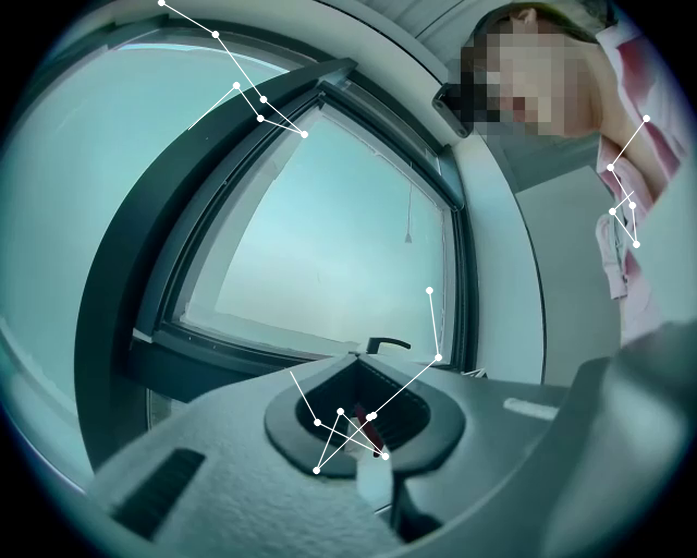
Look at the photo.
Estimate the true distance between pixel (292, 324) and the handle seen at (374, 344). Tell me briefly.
That's roughly 18.9 centimetres.
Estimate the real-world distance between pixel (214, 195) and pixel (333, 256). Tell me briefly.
27.0 centimetres
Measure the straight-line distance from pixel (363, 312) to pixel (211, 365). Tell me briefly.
Approximately 32.3 centimetres.
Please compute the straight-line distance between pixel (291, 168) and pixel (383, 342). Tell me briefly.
approx 51.4 centimetres
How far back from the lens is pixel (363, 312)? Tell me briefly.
Depth: 40.3 centimetres.
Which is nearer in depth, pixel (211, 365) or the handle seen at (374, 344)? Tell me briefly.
Closer: pixel (211, 365)
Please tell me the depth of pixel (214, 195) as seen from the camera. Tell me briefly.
20.4 centimetres.
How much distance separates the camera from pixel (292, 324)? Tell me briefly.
Around 30.9 centimetres.
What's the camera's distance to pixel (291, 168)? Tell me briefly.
Maybe 36.6 centimetres.
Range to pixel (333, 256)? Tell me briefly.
The camera is 38.8 centimetres from pixel (333, 256).
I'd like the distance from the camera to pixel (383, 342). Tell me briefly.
The depth is 41.1 centimetres.
